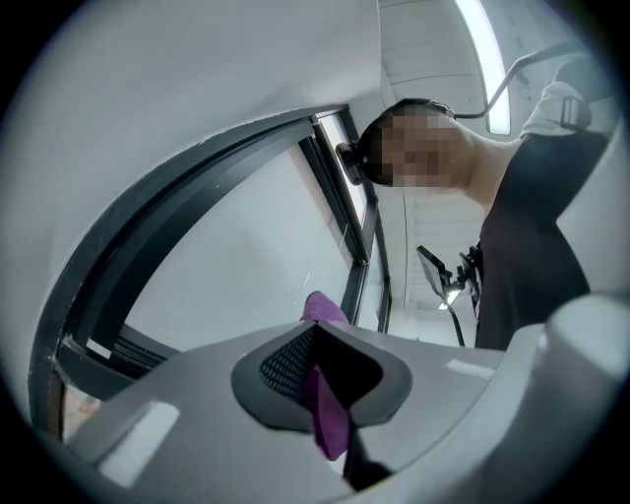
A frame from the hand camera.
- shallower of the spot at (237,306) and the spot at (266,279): The spot at (237,306).
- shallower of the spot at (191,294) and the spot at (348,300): The spot at (191,294).
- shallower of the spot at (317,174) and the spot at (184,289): The spot at (184,289).
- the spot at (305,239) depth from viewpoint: 506 millimeters.
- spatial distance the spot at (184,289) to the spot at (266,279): 191 millimeters.
